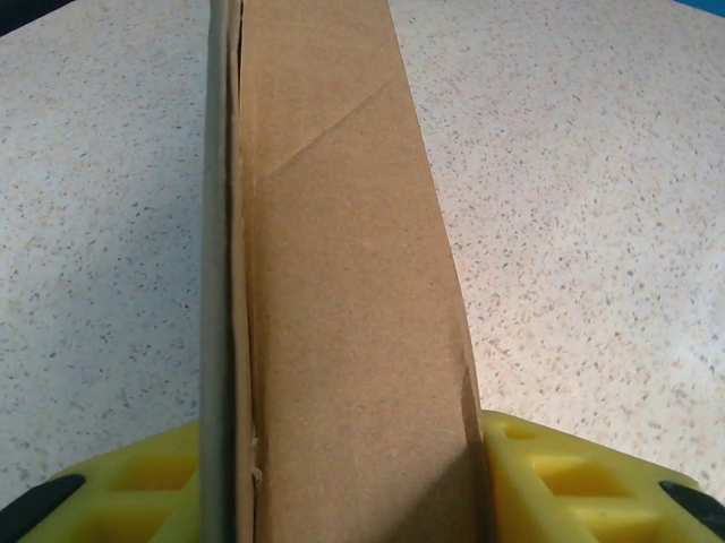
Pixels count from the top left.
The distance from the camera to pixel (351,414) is 0.075 meters.
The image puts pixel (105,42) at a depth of 0.396 meters.
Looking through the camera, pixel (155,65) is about 0.381 meters away.
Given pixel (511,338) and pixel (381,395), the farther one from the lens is pixel (511,338).
